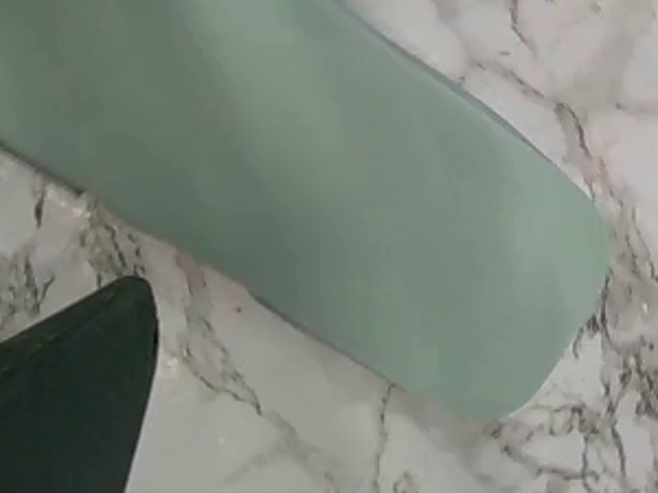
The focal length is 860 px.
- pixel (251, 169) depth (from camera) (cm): 19.0
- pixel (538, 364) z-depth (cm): 22.2
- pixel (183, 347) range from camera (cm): 25.6
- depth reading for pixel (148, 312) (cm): 14.9
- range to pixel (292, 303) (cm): 20.7
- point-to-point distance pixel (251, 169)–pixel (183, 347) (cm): 8.4
